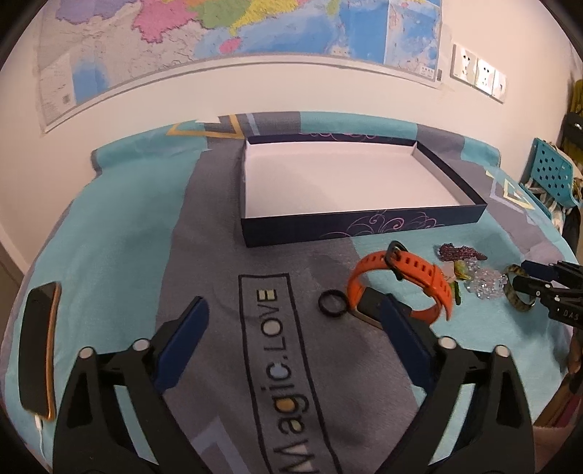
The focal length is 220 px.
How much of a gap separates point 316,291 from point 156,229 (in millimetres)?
171

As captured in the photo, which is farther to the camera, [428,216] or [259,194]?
[259,194]

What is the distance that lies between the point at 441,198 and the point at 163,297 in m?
0.34

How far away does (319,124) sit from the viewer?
0.36m

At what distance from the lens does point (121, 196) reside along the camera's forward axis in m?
0.25

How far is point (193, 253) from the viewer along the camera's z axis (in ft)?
0.60

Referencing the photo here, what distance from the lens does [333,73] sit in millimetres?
319

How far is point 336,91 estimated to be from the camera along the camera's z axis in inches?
13.53

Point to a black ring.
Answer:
(332, 302)

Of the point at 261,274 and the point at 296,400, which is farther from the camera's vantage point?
the point at 261,274

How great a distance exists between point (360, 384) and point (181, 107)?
455 mm

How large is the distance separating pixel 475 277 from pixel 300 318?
17.4cm

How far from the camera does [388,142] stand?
331mm

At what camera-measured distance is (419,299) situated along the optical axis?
0.511 ft

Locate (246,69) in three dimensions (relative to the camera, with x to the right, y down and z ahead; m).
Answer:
(-0.079, -0.281, 0.297)

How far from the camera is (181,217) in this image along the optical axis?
0.707 feet

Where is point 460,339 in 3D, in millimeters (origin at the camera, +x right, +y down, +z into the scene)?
(132, 82, 126)

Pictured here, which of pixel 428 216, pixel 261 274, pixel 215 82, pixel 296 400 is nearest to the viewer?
pixel 296 400
